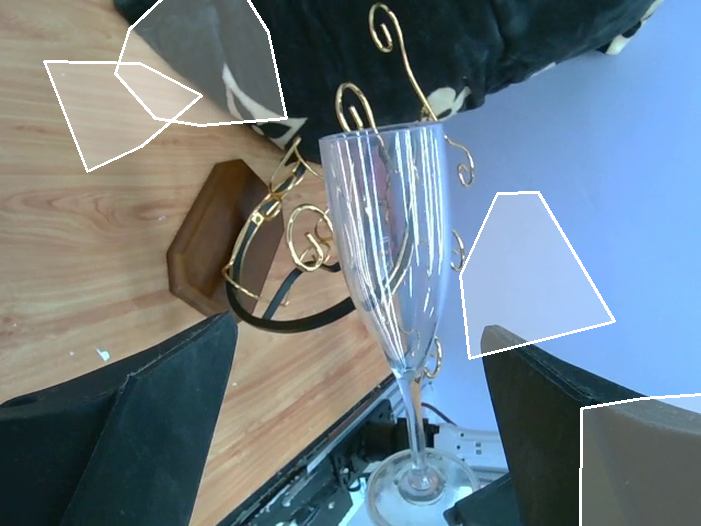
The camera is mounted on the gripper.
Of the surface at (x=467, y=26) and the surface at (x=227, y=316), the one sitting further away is the surface at (x=467, y=26).
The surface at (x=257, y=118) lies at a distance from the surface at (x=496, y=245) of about 54.2 cm.
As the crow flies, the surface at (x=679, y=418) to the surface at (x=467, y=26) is 49.5 cm.
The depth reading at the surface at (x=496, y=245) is 86.8 cm.
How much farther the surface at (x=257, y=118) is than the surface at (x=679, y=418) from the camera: 48.0 cm.
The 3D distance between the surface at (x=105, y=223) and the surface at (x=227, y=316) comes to 36.6 cm.
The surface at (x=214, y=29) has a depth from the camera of 48.4 cm.
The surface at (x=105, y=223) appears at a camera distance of 42.8 cm.
